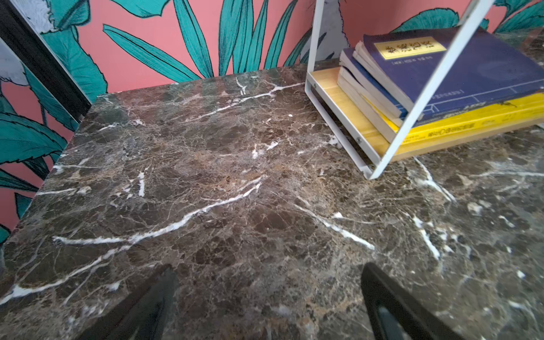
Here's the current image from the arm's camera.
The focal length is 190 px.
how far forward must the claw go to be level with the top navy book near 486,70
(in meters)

About 0.179m, forward only.

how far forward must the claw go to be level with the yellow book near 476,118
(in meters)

About 0.149m, forward only.

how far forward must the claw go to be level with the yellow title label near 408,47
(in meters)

About 0.220m, forward only.

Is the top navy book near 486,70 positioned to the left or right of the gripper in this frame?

My answer: right.

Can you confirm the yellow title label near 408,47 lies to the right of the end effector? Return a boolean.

true

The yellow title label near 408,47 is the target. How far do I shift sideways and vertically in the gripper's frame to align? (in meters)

Move the gripper 0.189m right and 0.104m up.

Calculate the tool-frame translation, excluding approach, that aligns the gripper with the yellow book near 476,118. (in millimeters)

The gripper should go 240mm right and 35mm up.

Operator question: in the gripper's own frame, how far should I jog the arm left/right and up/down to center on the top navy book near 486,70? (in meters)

Move the gripper 0.259m right and 0.079m up.

